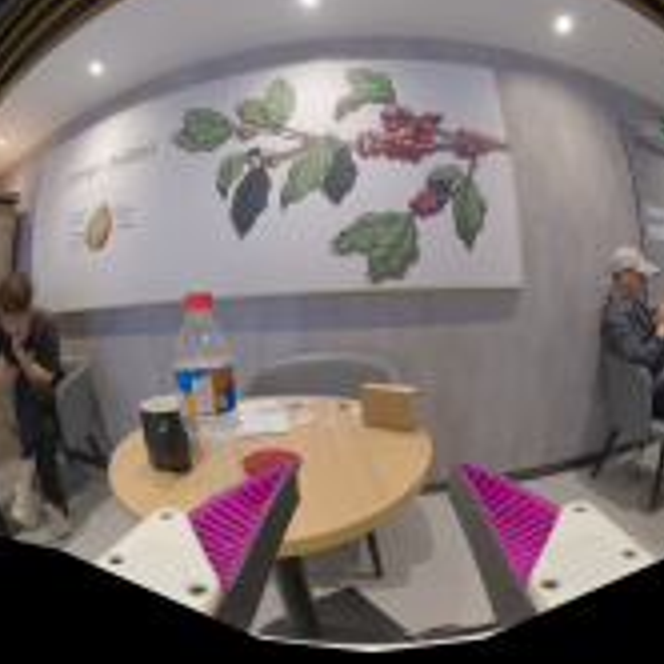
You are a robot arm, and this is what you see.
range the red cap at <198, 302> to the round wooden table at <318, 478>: 27 cm
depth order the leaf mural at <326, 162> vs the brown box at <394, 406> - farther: the leaf mural
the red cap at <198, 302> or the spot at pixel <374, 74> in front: the red cap at <198, 302>
